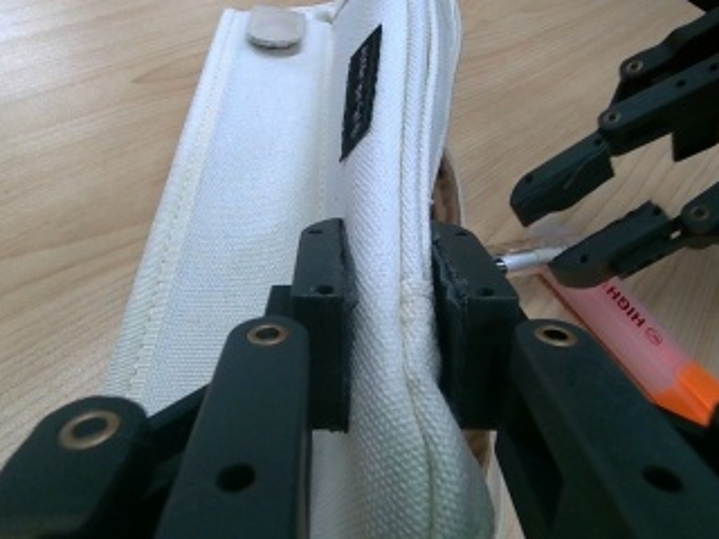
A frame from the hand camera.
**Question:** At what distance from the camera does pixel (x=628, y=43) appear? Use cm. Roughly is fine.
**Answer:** About 37 cm.

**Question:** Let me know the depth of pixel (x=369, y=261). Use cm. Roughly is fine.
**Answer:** About 10 cm.

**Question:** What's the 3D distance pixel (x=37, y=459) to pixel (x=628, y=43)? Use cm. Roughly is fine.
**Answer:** About 44 cm.

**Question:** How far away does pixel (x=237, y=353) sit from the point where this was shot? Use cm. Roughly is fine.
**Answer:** About 7 cm.

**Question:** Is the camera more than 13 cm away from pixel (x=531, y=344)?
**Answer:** No.

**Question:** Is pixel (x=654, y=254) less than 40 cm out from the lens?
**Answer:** Yes.

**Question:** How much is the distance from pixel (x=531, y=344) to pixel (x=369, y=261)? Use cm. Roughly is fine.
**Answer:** About 4 cm.

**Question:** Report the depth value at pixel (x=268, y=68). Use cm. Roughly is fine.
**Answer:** About 22 cm.

